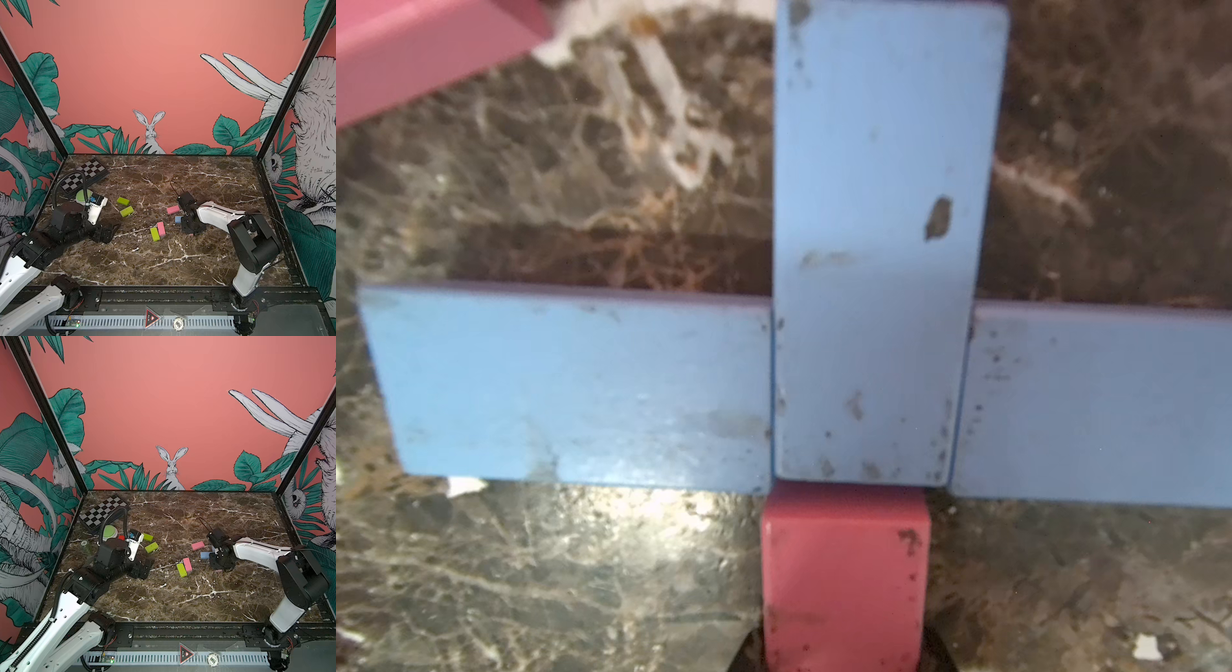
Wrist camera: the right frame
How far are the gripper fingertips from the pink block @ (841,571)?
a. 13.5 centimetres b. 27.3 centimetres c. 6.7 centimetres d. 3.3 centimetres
d. 3.3 centimetres
